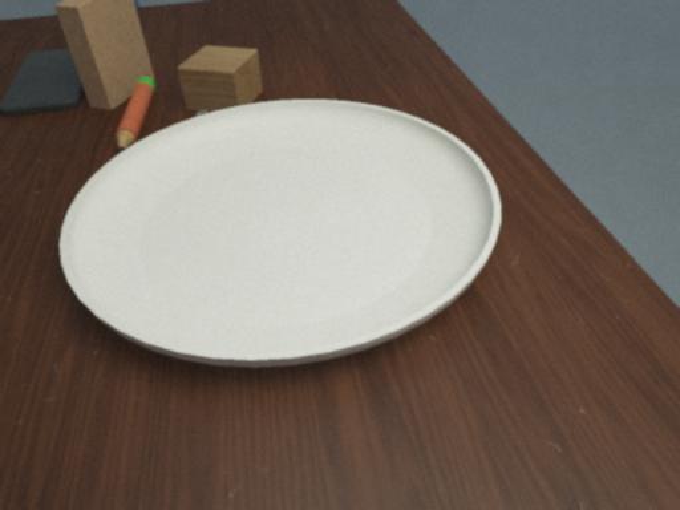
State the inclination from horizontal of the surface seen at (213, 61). About 0°.
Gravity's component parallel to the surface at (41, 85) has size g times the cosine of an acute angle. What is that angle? About 90°.
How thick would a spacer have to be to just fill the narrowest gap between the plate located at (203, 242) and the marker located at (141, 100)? About 2.9 cm.
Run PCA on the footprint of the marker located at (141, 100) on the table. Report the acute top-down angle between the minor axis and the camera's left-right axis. About 4°.
